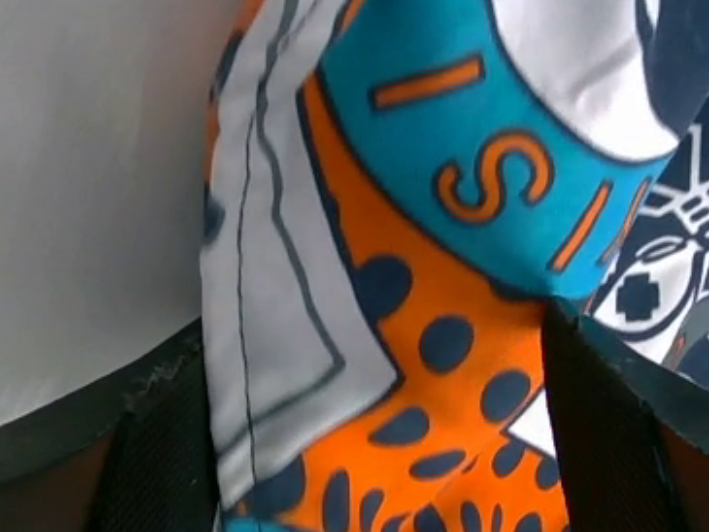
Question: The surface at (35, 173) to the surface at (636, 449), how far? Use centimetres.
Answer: Roughly 9.6 cm.

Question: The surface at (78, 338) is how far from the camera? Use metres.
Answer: Around 0.137 m.

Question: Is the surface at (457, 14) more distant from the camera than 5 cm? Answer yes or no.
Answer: yes

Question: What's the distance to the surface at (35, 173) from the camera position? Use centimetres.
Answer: About 12.1 cm from the camera.

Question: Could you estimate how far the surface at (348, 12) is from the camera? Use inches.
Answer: 4.2 in.

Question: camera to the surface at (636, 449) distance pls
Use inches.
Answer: It's 3.6 in away.

